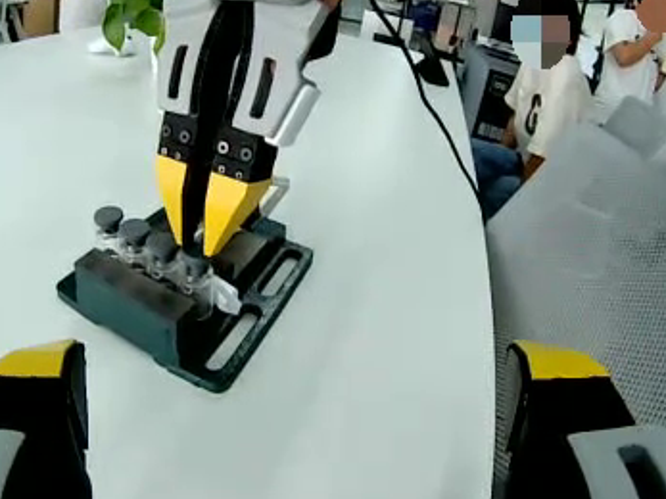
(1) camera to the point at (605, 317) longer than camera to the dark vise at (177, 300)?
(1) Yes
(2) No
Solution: 1
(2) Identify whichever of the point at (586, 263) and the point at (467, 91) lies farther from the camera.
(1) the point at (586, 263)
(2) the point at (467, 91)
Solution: 2
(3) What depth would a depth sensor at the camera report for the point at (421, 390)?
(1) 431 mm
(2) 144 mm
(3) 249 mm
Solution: 3
